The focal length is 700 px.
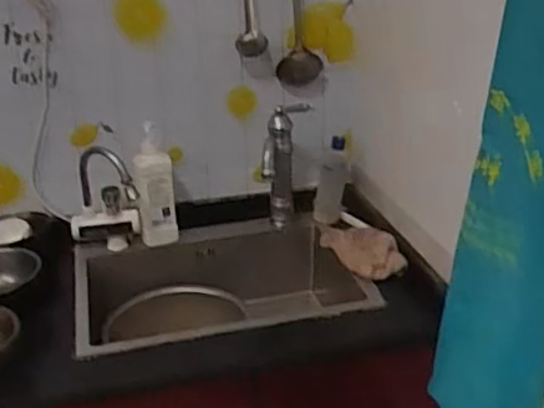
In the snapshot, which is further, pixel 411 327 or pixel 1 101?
pixel 1 101

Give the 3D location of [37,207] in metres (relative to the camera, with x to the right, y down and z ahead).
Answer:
(-0.531, 0.007, 1.575)

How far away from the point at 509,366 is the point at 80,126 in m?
1.00

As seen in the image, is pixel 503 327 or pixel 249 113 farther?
pixel 249 113

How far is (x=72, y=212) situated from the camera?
156.3 centimetres

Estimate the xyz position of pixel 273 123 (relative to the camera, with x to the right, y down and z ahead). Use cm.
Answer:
(0.3, -17.7, 155.3)

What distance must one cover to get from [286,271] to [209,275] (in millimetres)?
193

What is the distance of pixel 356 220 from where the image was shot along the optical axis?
1.64 metres

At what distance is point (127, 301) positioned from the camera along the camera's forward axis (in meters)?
1.52

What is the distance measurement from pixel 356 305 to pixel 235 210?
0.46 m

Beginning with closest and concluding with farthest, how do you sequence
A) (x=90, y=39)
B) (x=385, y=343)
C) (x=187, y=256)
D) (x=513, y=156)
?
(x=513, y=156)
(x=385, y=343)
(x=90, y=39)
(x=187, y=256)

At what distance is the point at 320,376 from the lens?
1.55 metres

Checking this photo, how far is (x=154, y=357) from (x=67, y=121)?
1.834 feet

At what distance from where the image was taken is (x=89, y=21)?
4.756 feet

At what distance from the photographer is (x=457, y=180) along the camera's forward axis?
1.82 m

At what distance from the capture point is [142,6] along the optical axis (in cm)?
145.1

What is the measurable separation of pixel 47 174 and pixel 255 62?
523mm

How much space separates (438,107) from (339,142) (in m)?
0.25

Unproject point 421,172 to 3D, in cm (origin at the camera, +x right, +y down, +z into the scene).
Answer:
(39.0, -8.3, 184.8)

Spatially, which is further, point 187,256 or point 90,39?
point 187,256

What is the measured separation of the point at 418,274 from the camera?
1411mm

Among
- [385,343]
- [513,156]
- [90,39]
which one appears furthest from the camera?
[90,39]

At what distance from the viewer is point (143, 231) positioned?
61.95 inches
